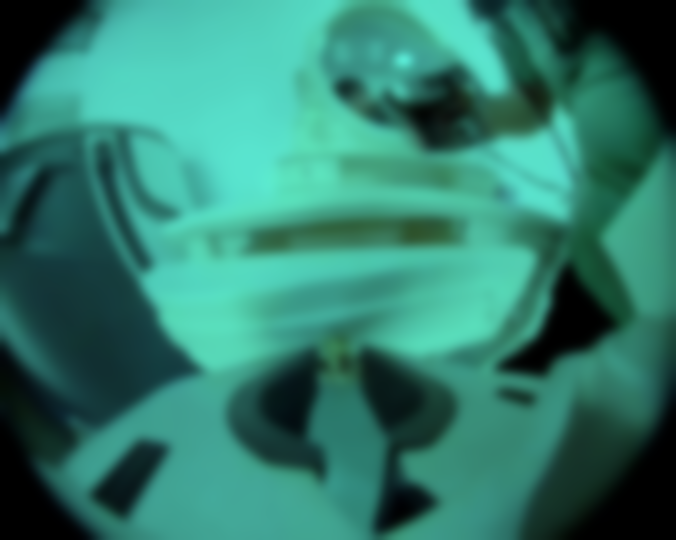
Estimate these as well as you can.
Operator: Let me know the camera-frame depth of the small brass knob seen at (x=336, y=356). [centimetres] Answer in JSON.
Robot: {"value_cm": 10.5}
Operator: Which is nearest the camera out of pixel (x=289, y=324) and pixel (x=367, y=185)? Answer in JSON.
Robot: {"value": "pixel (x=289, y=324)"}
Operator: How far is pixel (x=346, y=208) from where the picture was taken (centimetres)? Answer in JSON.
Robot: {"value_cm": 16.8}
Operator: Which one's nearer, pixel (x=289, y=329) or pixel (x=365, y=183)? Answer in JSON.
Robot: {"value": "pixel (x=289, y=329)"}
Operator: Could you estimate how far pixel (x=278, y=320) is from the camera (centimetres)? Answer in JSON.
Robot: {"value_cm": 10.5}
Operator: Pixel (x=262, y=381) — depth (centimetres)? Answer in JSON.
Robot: {"value_cm": 6.1}
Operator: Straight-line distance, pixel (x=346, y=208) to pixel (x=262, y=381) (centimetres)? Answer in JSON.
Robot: {"value_cm": 16.6}
